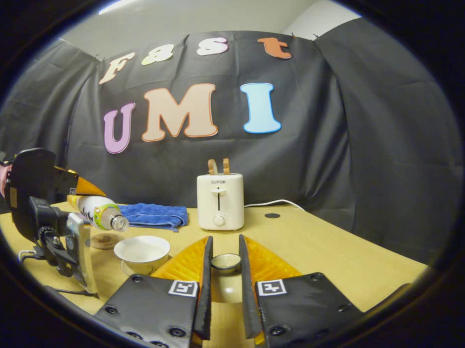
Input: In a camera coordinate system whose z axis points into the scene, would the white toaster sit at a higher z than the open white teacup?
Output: yes
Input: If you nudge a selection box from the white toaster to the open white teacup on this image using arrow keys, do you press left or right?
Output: left
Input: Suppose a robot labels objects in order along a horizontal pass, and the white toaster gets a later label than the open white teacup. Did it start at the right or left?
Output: left
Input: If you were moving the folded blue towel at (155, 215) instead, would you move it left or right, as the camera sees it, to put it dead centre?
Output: right
